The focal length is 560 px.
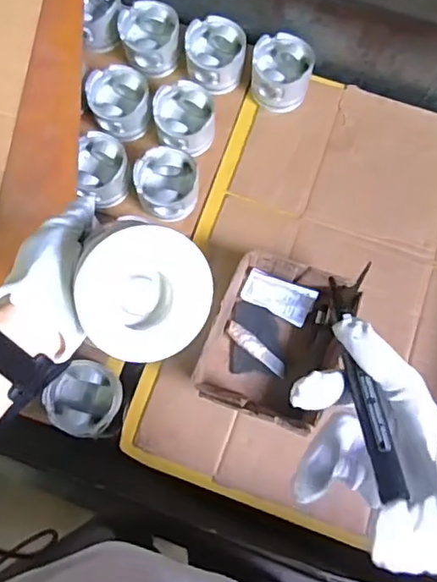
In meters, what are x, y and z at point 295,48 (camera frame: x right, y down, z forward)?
(0.118, -0.369, 0.813)

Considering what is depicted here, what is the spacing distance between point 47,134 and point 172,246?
45.1 cm

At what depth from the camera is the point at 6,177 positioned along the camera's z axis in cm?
72.4

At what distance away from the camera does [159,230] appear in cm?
37.4

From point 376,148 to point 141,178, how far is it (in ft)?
1.208

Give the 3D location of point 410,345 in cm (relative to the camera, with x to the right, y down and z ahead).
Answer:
(27.2, 7.4, 80.9)

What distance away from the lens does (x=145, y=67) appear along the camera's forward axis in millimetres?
842

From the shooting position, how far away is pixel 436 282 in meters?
0.826

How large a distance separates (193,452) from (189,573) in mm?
353

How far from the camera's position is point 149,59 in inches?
32.12

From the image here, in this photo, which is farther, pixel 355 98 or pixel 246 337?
pixel 355 98

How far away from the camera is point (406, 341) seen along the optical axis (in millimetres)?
810

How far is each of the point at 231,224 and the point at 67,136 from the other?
0.272 meters

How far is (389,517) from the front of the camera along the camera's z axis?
283 millimetres

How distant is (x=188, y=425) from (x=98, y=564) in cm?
35.2

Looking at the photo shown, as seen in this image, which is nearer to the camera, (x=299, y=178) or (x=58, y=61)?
(x=58, y=61)

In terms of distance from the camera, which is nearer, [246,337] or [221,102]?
[246,337]

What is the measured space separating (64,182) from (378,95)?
0.513 m

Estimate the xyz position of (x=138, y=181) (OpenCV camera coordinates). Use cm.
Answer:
(-11.5, -15.8, 78.2)

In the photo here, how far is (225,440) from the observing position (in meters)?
0.787

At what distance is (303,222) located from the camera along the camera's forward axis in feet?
2.772
